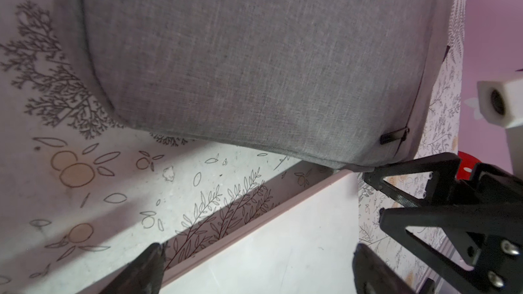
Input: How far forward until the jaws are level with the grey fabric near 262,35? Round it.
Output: Roughly 4 cm ahead of the tips.
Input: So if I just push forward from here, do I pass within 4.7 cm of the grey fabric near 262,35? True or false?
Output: False.
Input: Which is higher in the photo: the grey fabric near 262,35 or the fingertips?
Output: The grey fabric near 262,35 is higher in the photo.
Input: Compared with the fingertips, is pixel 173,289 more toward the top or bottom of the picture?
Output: Pixel 173,289 is closer to the bottom edge than the fingertips.
